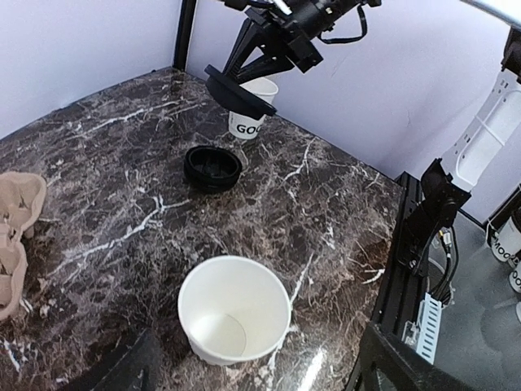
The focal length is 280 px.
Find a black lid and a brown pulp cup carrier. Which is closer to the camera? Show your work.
Black lid: at (212, 169), depth ≈ 43.6 cm
Brown pulp cup carrier: at (22, 189), depth ≈ 30.2 cm
Compare the depths: 30.2 < 43.6
Closer to the camera: brown pulp cup carrier
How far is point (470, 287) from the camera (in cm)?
41.0
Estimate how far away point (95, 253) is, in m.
0.31
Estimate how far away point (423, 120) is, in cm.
54.9
